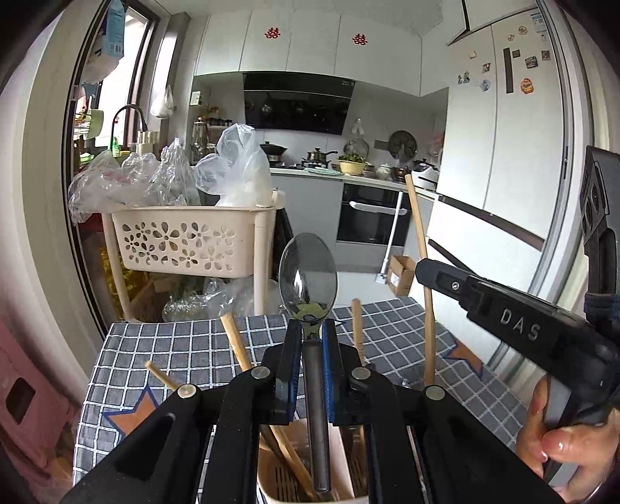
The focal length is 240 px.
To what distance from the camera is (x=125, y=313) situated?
0.46m

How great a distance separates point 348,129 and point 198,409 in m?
2.33

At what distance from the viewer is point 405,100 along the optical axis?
1708 mm

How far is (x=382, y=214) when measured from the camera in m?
1.80

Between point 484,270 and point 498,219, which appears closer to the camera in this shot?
point 498,219

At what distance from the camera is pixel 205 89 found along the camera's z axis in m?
1.51

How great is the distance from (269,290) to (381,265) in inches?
63.55

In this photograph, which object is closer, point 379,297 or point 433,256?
point 433,256

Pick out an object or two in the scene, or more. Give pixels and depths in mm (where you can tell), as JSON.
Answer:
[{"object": "beige basket rack", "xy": [185, 241], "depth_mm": 413}, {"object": "beige utensil holder", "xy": [271, 476]}, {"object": "metal spoon", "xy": [307, 271], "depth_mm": 135}, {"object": "white fridge", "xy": [503, 154], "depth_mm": 693}]

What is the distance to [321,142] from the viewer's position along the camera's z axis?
1.98 metres

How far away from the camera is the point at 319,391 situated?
0.10m

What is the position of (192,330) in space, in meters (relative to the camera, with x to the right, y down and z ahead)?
(-0.240, 0.131, 0.423)

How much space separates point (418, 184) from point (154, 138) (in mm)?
2119

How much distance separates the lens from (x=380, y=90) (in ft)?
5.21

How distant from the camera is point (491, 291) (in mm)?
70

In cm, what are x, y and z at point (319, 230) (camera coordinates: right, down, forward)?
(5.5, -26.5, 181.4)

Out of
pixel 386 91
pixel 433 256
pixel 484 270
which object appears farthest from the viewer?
pixel 386 91

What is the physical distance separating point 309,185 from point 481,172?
45.45 inches
